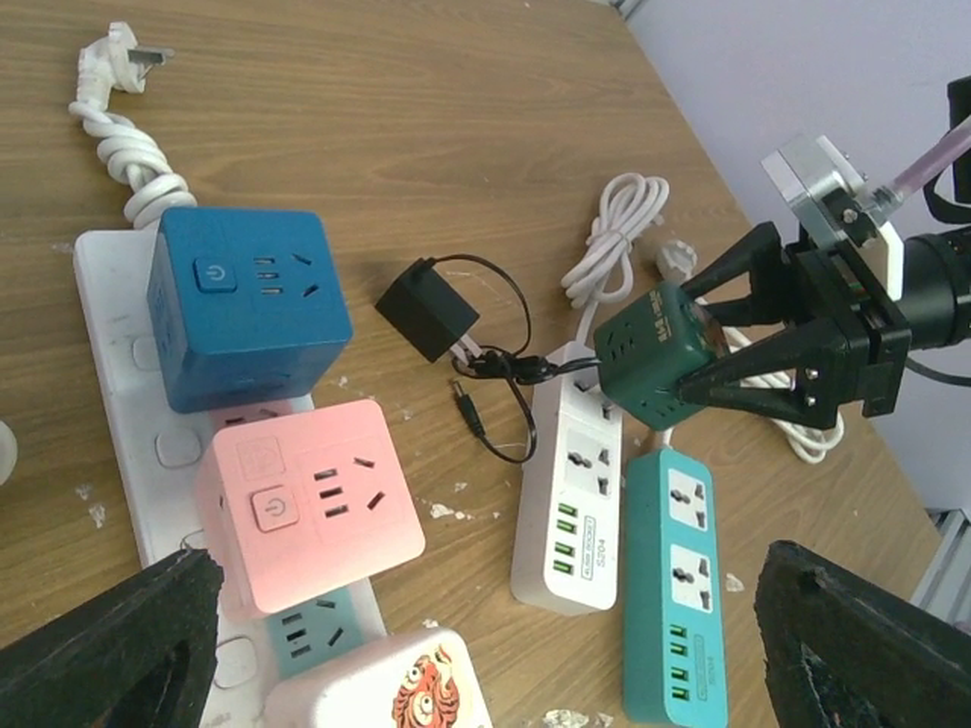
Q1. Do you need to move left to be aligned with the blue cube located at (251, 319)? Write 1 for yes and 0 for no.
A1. 1

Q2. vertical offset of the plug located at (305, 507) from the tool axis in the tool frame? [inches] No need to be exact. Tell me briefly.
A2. You'd move 2 in down.

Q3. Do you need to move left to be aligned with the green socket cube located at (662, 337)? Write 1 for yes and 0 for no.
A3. 0

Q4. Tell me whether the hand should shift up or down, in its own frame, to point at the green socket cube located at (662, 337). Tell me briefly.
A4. It's down in the gripper's frame.

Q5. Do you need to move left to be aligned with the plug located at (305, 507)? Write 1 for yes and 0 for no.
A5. 1

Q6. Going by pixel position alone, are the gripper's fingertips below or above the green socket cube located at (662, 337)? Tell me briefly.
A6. In the picture, the gripper's fingertips are below the green socket cube located at (662, 337).

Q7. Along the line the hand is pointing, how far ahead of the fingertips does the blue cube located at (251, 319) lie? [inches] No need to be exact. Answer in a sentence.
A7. The forward offset of the blue cube located at (251, 319) from the gripper's fingertips along the gripper's pointing direction is 5 in.

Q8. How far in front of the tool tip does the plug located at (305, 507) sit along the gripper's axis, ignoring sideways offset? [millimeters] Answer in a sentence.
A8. In the pointing direction, the distance still to close between the jaws and the plug located at (305, 507) is 81 mm.

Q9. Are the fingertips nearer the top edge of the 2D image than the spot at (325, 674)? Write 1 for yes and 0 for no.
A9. 1.

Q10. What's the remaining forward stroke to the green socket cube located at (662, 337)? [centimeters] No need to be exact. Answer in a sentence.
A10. Depth-wise, along the approach, the green socket cube located at (662, 337) lies in front of the fingers by 22 cm.

